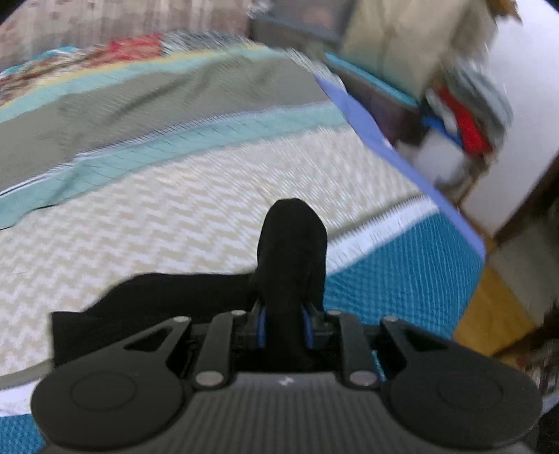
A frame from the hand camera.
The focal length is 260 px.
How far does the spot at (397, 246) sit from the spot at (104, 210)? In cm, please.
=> Roughly 47.8 centimetres
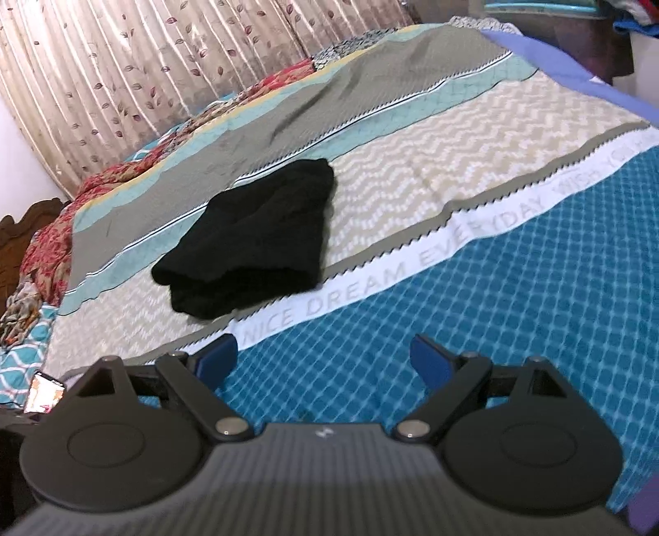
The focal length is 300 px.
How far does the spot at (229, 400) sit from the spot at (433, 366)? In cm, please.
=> Roughly 20.9 centimetres
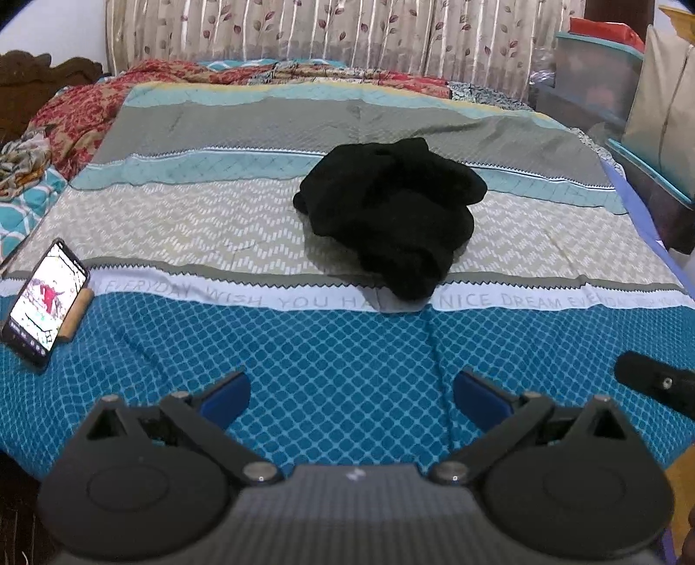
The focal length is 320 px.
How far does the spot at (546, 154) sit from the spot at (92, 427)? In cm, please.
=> Roughly 90.3 centimetres
